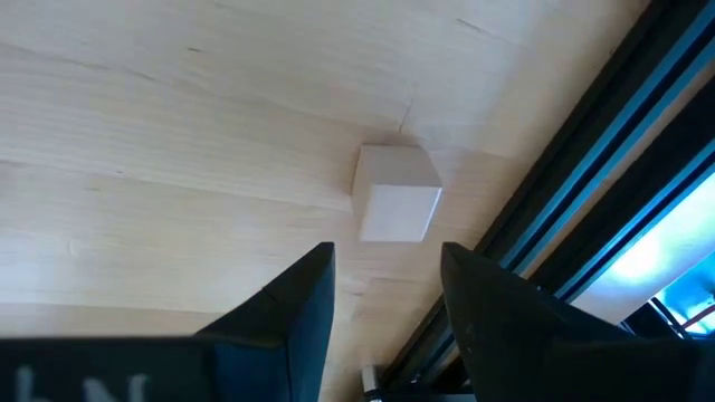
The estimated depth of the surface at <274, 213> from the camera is 0.169 metres.
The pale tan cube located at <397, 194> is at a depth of 0.139 metres.
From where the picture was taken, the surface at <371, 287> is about 0.214 metres away.
